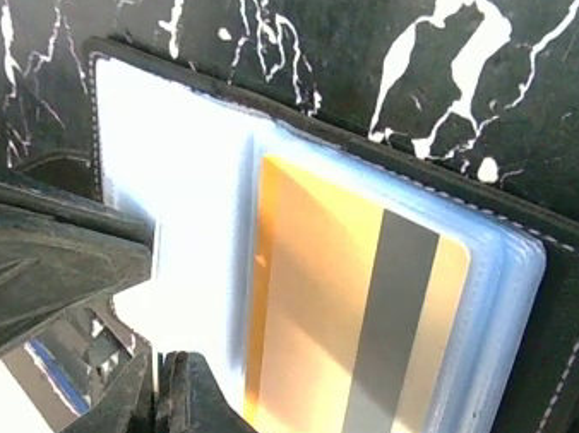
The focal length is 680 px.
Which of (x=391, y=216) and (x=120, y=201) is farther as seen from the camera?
(x=120, y=201)

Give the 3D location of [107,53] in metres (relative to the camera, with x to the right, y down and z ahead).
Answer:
(-0.054, -0.047, 0.197)

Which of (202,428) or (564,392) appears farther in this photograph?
(564,392)

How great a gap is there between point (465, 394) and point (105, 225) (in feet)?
0.359

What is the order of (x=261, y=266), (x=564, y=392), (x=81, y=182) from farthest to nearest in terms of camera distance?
(x=81, y=182)
(x=261, y=266)
(x=564, y=392)

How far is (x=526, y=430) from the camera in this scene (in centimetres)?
13.7

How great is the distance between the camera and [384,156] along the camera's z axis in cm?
14.0

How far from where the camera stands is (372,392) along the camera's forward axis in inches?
6.14

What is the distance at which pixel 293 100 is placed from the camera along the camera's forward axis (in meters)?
0.155

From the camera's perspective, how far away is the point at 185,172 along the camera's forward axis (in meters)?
0.178

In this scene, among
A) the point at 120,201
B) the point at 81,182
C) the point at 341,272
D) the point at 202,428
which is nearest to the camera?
the point at 202,428

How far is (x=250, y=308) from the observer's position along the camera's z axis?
7.15 inches

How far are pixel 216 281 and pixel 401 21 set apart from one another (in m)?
0.085

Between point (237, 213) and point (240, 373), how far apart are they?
0.053 m

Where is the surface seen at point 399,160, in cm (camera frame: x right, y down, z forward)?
(2.1, -1.1, 13.8)

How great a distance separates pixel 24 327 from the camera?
19.3 centimetres

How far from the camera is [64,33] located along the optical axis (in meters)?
0.216

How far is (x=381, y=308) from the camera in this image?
0.146m

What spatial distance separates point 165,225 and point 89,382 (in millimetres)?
143

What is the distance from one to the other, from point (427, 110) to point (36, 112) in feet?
0.548

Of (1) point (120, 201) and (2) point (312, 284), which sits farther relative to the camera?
(1) point (120, 201)

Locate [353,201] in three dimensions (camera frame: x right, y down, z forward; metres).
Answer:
(0.013, -0.003, 0.142)

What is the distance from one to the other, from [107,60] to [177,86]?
3.3 cm
